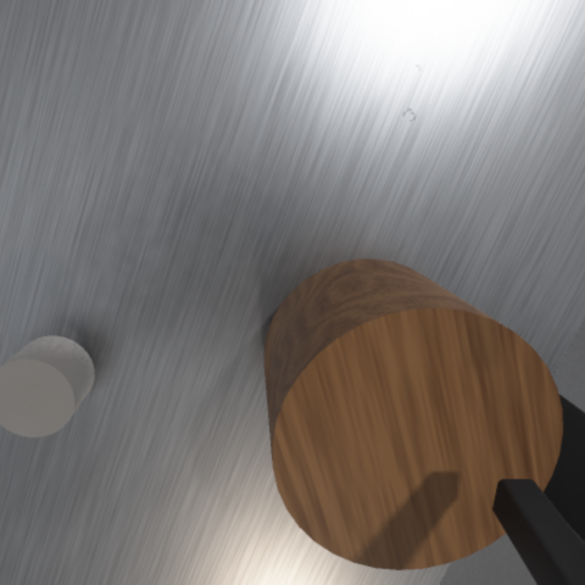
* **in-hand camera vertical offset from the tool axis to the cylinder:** up: 0.6 centimetres
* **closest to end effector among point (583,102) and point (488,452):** point (488,452)
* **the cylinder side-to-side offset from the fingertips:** right: 3.9 centimetres
